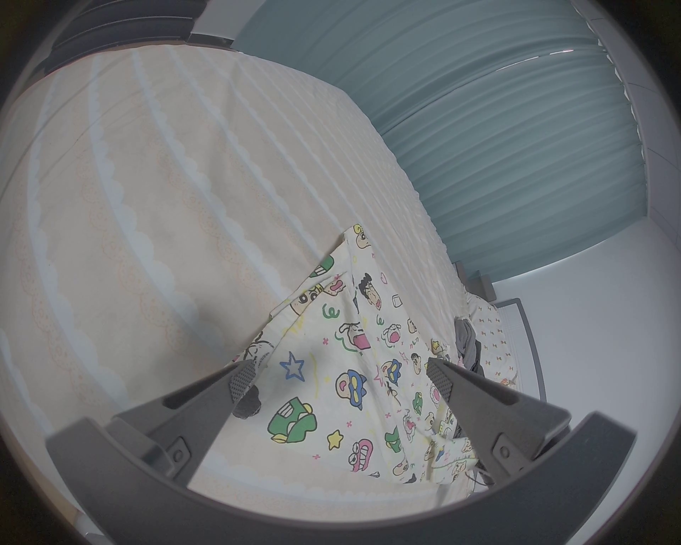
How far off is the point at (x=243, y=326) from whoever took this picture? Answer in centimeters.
Maybe 14.1 cm.
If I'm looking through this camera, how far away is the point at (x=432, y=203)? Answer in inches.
Depth: 50.8 in.
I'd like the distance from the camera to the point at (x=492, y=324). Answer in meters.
Approximately 1.080 m.
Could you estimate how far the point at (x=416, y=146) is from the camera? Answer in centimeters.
About 106.3 cm.
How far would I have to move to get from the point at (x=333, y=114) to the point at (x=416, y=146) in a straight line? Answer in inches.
My estimate is 34.3 in.
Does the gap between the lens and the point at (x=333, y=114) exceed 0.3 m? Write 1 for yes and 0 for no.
1
